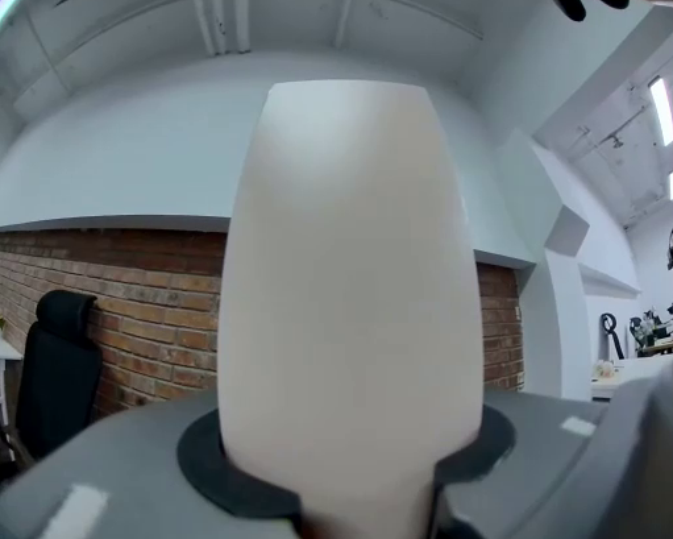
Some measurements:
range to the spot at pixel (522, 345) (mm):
674
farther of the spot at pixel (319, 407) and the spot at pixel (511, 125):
spot at pixel (511, 125)
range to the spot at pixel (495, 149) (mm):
901
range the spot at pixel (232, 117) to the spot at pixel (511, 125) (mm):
1571
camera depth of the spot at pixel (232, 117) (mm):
656
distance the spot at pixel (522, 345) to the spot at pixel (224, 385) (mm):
1149
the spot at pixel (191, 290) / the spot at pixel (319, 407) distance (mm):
701
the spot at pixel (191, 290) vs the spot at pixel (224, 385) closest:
spot at pixel (224, 385)
